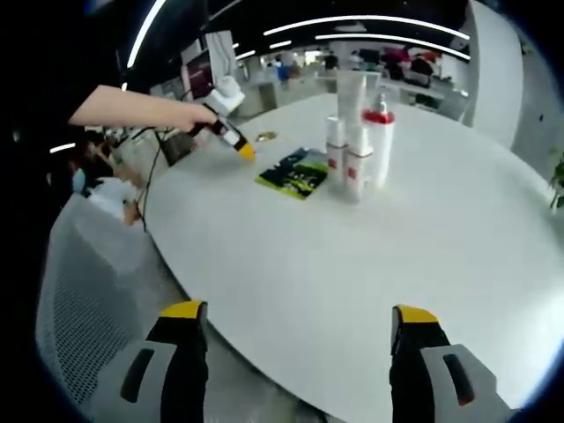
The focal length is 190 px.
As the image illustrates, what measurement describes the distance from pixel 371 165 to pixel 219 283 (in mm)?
254

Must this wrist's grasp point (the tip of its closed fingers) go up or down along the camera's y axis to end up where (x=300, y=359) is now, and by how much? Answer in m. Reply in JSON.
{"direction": "down", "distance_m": 0.076}

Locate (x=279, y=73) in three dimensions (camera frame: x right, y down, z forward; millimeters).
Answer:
(-216, -2343, 2301)

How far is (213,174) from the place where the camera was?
0.400 meters

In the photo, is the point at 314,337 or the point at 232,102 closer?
the point at 314,337

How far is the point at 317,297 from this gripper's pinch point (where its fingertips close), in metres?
0.063

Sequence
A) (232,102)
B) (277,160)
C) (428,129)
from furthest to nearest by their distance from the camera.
(428,129) > (277,160) > (232,102)

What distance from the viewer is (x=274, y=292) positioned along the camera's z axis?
0.635 feet

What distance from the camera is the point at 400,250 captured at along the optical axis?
203 millimetres

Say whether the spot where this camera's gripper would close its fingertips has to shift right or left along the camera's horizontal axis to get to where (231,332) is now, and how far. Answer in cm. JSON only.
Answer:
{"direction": "left", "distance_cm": 7.7}

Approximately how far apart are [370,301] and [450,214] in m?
0.207

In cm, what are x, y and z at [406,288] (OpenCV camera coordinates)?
(12.6, 7.6, 16.9)

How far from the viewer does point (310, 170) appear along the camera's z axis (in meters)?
0.339

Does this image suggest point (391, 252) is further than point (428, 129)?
No

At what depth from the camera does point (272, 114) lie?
2.342 ft

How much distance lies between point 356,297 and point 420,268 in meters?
0.090

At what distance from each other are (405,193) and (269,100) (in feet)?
11.289

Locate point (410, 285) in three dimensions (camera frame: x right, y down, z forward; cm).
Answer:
(13.1, 7.4, 17.0)

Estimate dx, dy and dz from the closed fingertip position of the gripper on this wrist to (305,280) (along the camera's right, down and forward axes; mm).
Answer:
(2, 12, 71)

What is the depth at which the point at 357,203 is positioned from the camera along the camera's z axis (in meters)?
0.269

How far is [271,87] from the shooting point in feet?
8.527

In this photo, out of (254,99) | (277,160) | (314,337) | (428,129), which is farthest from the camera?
(254,99)

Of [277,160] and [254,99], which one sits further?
[254,99]

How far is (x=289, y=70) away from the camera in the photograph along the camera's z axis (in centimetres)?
224.4

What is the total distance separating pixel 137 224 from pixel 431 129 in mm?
940

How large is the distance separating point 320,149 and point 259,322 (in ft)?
1.209

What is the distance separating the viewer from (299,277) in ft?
0.665
